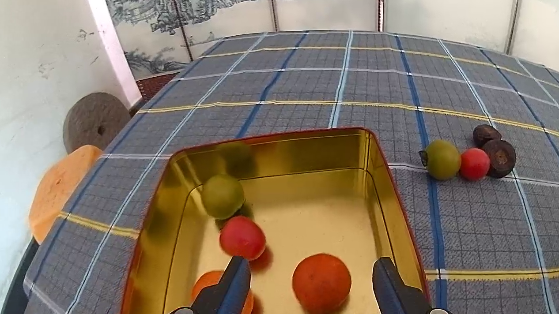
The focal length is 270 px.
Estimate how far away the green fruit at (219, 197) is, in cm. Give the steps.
True size ~ 3.7 cm
Edge pixels: (203, 207), (242, 185)
Size in the image = sqrt((242 - 203)**2 + (207 - 185)**2) = 45 px
Depth = focal length * true size / size in the image = 270 * 3.7 / 45 = 22.2 cm
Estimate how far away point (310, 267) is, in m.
0.16
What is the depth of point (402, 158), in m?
0.26
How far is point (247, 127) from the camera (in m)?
0.32
